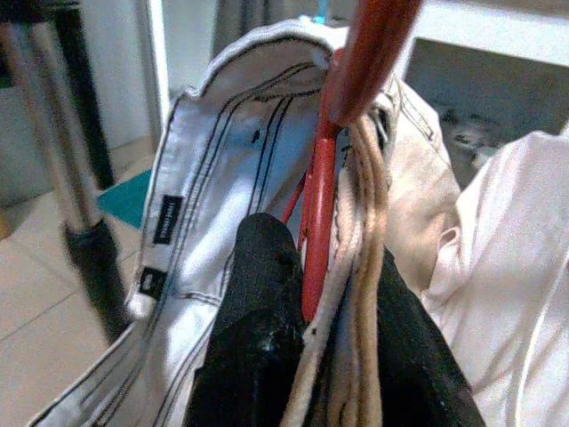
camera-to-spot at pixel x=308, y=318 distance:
6.2 cm
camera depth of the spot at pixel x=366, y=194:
6.4 cm
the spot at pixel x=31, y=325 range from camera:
93.3 cm
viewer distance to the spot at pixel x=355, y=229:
6.4 cm
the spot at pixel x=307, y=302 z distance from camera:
6.3 cm
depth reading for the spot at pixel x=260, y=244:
7.3 cm
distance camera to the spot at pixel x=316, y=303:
6.2 cm
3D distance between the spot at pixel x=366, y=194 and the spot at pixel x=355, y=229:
0.7 cm
